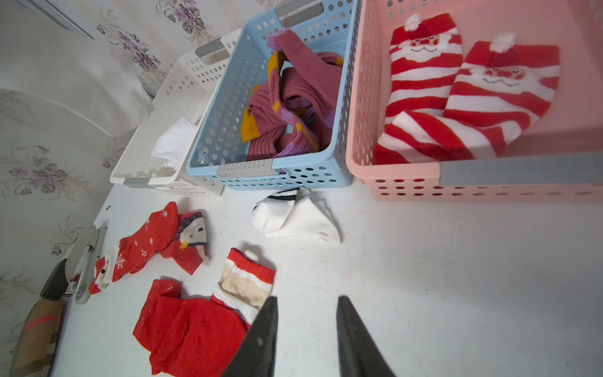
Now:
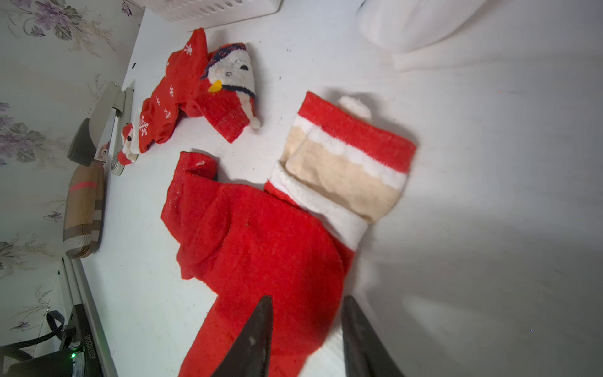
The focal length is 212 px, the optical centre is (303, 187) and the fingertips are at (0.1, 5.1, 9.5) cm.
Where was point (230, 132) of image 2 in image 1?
[192, 269]
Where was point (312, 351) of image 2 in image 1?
out of view
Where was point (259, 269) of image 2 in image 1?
[206, 348]
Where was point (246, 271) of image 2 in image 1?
[198, 352]
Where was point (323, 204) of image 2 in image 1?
[238, 304]
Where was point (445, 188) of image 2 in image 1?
[285, 288]
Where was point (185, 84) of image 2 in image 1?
[161, 236]
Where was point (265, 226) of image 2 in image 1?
[210, 322]
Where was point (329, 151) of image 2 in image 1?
[241, 276]
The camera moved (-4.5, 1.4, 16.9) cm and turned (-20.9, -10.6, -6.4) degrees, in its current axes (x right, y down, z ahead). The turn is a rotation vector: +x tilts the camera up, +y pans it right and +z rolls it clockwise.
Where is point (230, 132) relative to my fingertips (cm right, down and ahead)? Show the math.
Match in image 1: (192, 269)
Lens distortion: small, but non-square pixels can throw off triangulation
Depth by eye: about 15.3 cm
Right of the camera: about -5.2 cm
Down from the camera: about -3.7 cm
From the fingertips = (right, down, depth) - fingertips = (-5.2, -3.7, 15.3) - (0.1, 5.1, 9.5) = (-5.3, -8.8, 5.8) cm
Between the fingers? no
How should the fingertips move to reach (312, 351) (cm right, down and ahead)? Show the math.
Match in image 1: out of view, so can't triangulate
Depth by eye: about 11.5 cm
Right of the camera: about 0.5 cm
Down from the camera: about 8.4 cm
From the fingertips = (right, down, depth) - fingertips = (0.5, 8.4, 11.5) - (0.1, 5.1, 9.5) = (0.4, 3.3, 2.0) cm
Between the fingers? no
